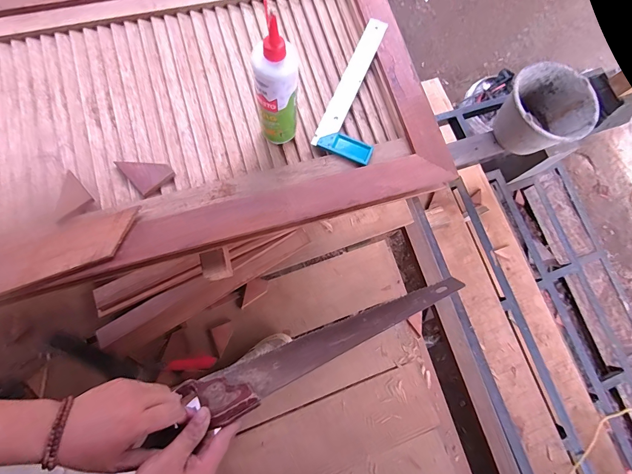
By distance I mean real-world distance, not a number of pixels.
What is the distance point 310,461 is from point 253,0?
3.819 ft

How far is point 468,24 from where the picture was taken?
2.035 m

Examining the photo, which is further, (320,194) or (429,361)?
(429,361)

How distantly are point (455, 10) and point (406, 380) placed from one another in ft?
7.012

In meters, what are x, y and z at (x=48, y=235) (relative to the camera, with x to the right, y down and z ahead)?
(-0.420, -0.002, 0.530)

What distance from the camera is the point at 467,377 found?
1133 millimetres

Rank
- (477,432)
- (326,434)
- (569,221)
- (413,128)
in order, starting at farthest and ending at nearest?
1. (569,221)
2. (477,432)
3. (326,434)
4. (413,128)

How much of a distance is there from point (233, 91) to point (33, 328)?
0.865 metres

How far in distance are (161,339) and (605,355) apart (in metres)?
1.968

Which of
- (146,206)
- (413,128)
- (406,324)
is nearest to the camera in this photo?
(146,206)

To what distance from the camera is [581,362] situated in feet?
5.331

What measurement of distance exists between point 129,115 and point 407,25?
1982mm

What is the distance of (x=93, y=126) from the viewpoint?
2.004 ft

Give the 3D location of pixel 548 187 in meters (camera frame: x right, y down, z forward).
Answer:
(1.253, -0.265, 1.821)

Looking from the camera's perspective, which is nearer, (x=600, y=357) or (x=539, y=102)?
(x=539, y=102)

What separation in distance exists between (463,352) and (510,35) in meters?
1.948

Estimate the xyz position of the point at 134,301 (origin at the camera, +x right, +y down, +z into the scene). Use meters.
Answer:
(-0.527, 0.187, 0.979)

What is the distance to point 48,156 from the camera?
58.8cm

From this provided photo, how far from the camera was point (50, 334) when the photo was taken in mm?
936

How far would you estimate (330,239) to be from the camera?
3.684ft

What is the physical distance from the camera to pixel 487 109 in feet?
4.221

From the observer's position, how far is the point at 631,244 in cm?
176.5

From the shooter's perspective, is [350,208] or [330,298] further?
[330,298]
